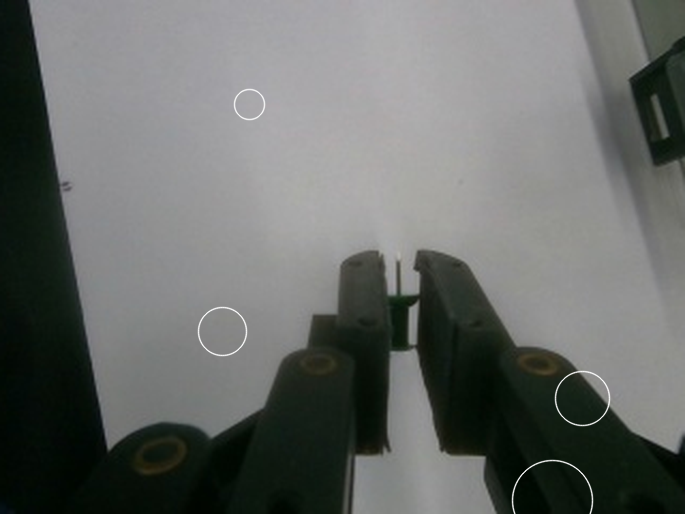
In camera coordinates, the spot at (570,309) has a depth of 5 inches.
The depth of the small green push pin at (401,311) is 4 inches.
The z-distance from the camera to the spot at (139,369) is 5 inches.
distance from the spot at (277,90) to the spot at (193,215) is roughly 2 inches
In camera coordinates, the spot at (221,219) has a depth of 5 inches.
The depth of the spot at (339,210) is 5 inches.
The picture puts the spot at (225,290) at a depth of 5 inches.
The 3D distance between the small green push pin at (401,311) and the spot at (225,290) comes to 2 inches.
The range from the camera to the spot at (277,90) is 5 inches.
